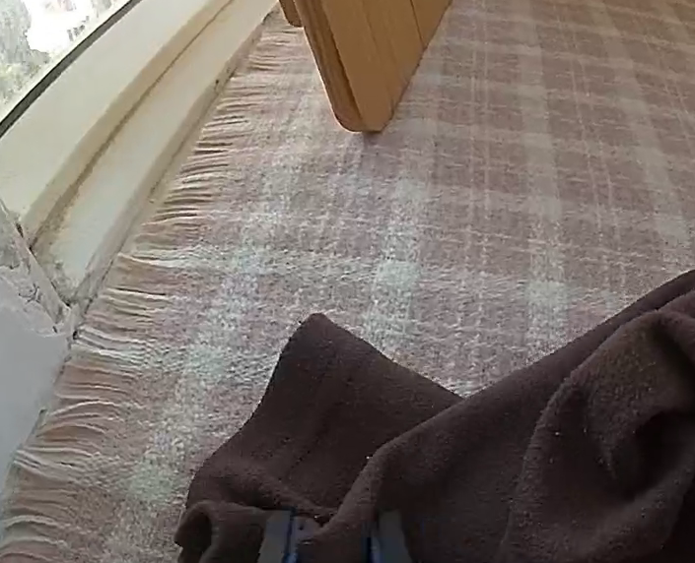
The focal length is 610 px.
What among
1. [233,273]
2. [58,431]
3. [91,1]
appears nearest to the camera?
[58,431]

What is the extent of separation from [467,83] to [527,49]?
0.173 feet

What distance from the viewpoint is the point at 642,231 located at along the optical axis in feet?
0.669

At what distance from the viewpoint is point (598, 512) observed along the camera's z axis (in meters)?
0.100

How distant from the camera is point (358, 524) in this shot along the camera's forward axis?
0.109 m

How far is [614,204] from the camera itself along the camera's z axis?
21.4 centimetres

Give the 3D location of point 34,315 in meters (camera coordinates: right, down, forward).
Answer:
(-0.094, 0.008, 0.164)

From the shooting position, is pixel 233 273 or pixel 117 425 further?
pixel 233 273

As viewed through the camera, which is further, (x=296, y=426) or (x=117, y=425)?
(x=117, y=425)

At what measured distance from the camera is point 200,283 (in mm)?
201

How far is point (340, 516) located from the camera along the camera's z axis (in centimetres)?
11.1

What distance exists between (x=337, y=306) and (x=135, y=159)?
0.374ft

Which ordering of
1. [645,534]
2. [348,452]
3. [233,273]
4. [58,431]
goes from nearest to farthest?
[645,534] < [348,452] < [58,431] < [233,273]

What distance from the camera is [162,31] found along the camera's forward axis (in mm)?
288

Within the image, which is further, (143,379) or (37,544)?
(143,379)

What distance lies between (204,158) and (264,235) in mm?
57

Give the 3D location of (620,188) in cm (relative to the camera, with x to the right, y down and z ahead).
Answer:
(10.7, -3.9, 22.0)

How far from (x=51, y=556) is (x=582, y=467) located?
0.138 meters

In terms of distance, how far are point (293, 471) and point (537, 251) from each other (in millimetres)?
115

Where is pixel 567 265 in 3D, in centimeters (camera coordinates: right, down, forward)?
(7.4, -0.7, 19.6)

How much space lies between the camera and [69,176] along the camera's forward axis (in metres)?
0.216

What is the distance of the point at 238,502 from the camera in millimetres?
130

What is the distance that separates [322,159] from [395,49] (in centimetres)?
6.9
